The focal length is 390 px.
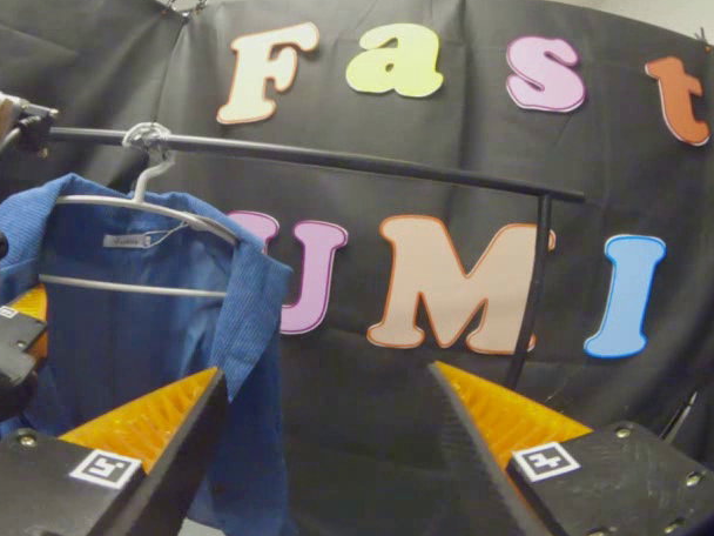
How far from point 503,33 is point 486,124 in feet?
1.006

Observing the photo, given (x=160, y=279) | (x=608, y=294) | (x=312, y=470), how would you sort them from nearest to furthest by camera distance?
(x=160, y=279) → (x=608, y=294) → (x=312, y=470)

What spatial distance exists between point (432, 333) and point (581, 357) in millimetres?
349

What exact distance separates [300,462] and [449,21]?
4.305ft

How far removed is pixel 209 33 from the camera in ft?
2.961

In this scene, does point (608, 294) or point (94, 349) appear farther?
point (608, 294)

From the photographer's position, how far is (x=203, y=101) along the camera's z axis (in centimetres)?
89.1

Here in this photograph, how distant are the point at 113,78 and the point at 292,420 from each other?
1.136 metres

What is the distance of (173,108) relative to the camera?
910 mm

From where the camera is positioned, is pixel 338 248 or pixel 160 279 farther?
pixel 338 248

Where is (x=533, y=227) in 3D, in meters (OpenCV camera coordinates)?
(0.357, -0.081, 0.691)

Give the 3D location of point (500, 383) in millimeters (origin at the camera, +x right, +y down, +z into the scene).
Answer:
(312, 291, 737)

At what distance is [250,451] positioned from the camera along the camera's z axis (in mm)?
413

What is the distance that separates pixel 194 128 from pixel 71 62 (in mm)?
429

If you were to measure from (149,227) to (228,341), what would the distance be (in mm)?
167

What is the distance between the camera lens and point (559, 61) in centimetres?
67.1

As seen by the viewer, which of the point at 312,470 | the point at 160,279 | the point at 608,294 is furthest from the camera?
the point at 312,470

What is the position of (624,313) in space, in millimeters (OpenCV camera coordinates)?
(582, 135, 659)

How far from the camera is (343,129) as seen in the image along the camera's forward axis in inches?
31.29

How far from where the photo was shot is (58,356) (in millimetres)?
282

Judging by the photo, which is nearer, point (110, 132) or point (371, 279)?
point (110, 132)

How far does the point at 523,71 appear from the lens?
2.277 ft

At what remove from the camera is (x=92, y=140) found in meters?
0.306
